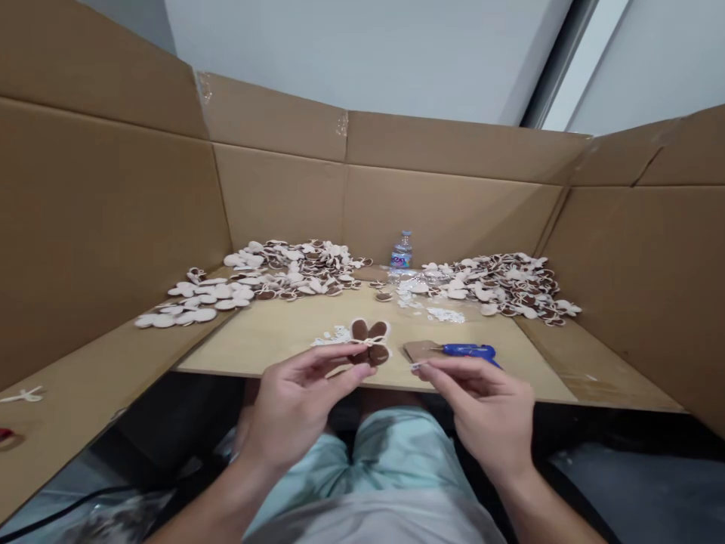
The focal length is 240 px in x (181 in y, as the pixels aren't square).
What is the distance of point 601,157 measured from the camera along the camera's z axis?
22.16 inches

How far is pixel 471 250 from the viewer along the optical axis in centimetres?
89.1

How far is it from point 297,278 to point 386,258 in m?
0.37

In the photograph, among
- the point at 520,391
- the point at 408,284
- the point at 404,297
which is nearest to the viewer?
the point at 520,391

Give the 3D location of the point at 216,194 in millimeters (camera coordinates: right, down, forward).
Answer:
(-397, -283, 697)

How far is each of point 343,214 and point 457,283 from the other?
496mm

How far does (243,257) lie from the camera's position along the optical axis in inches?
30.98

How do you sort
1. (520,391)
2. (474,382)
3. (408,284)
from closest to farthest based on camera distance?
1. (520,391)
2. (474,382)
3. (408,284)

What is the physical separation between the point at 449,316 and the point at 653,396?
0.38 m

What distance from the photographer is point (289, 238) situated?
0.83 metres

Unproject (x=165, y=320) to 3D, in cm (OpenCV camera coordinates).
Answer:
(-36.3, 12.0, 48.8)

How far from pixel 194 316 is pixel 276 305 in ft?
0.50

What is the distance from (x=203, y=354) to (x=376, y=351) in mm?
356

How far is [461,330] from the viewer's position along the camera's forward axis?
521mm

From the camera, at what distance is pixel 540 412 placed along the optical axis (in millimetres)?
609

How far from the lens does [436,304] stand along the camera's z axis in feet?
2.08

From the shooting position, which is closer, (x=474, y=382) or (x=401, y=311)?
(x=474, y=382)

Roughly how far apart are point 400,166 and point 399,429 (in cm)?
89.6

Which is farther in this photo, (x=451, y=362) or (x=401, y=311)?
(x=401, y=311)

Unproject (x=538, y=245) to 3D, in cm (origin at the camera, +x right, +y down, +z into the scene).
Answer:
(63.3, -12.4, 78.6)

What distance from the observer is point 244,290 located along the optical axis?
0.60 metres

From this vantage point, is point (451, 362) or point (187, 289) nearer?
point (451, 362)

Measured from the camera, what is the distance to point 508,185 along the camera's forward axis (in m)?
0.74
